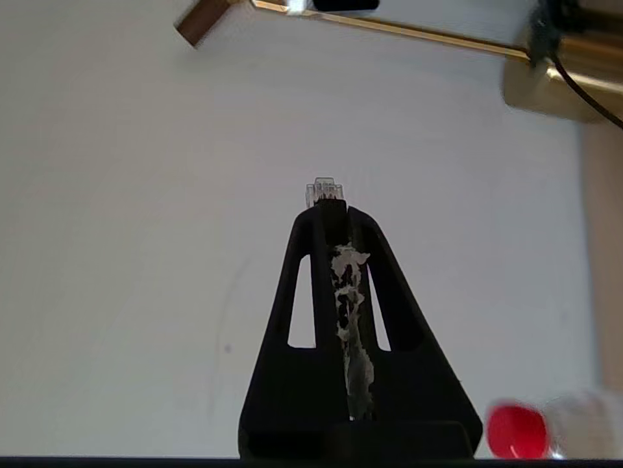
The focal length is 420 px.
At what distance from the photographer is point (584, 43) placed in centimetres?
44.9

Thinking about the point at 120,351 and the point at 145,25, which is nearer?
the point at 120,351

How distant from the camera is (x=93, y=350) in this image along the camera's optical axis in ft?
1.26

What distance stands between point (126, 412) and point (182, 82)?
13.84 inches

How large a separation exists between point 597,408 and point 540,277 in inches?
9.40

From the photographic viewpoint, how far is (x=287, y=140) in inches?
18.89

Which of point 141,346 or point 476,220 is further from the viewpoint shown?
point 476,220

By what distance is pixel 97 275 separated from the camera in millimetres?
404

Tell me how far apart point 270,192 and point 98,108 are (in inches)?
8.24

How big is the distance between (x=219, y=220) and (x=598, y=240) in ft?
1.37

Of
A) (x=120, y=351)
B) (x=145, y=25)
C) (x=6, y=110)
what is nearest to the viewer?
(x=120, y=351)

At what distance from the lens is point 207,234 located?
1.420 feet

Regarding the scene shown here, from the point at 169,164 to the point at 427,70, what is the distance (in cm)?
33.8

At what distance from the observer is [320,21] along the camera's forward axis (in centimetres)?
53.7

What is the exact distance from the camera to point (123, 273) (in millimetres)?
408

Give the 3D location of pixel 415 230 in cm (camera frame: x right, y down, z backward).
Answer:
(11.2, -0.4, -46.7)

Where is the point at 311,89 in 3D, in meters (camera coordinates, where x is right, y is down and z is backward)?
(-0.001, -0.172, -0.505)

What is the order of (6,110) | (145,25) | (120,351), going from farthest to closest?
(145,25) > (6,110) > (120,351)

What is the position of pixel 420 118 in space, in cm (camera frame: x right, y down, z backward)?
(13.0, -13.9, -51.6)

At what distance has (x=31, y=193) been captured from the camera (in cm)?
41.6

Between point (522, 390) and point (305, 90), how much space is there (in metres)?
0.40

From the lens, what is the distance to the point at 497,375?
0.43 metres

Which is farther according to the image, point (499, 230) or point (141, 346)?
point (499, 230)
